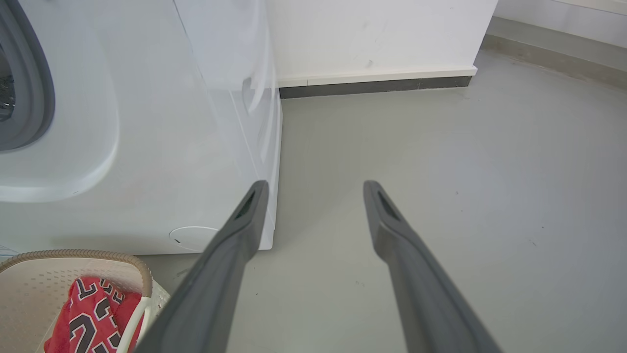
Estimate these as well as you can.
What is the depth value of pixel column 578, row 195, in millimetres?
~563 millimetres

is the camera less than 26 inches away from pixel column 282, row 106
no

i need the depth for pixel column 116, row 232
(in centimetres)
~40.7 centimetres

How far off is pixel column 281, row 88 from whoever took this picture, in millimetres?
~884 millimetres

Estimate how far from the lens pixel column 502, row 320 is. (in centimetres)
~40.8 centimetres

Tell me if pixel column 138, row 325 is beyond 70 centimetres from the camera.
no

